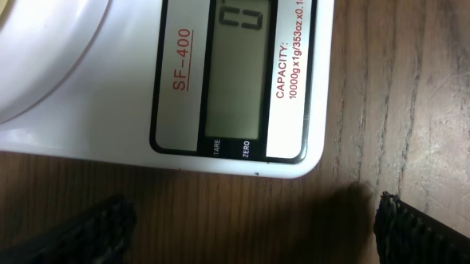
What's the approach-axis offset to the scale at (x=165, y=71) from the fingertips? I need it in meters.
0.021 m
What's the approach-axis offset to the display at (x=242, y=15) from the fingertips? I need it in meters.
0.031 m
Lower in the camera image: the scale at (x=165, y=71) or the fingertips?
the fingertips
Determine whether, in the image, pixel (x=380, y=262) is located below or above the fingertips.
below
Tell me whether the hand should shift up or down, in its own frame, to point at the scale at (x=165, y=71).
up
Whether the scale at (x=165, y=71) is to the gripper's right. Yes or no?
no
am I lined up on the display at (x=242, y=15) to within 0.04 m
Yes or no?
no
